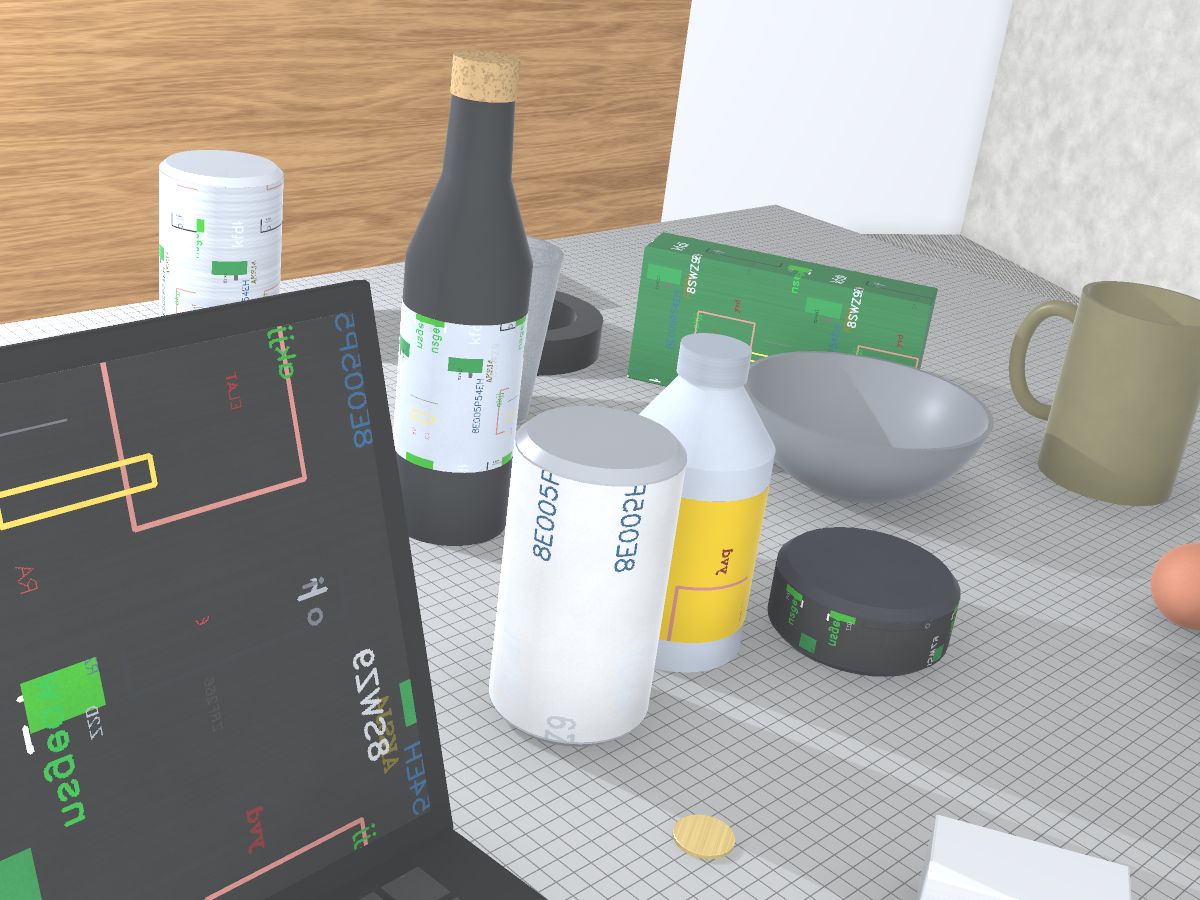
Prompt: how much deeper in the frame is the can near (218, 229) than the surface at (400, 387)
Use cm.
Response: 17.5 cm

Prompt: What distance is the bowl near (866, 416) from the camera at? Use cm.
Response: 89.3 cm

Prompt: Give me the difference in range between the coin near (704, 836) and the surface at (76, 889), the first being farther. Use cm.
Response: 12.9 cm

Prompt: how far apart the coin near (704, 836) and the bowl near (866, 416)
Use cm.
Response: 40.8 cm

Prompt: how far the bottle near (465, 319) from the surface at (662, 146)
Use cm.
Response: 88.8 cm

